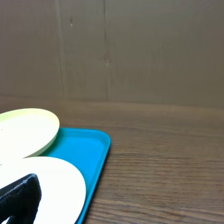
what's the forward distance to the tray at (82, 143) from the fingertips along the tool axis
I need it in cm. About 29.1 cm
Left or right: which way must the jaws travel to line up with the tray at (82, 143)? Left
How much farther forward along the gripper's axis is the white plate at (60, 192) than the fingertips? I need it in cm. About 15.5 cm
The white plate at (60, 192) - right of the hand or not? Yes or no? No
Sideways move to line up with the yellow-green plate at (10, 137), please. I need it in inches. Left: 10.9 in
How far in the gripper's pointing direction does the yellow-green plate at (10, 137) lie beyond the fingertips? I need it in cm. About 30.1 cm
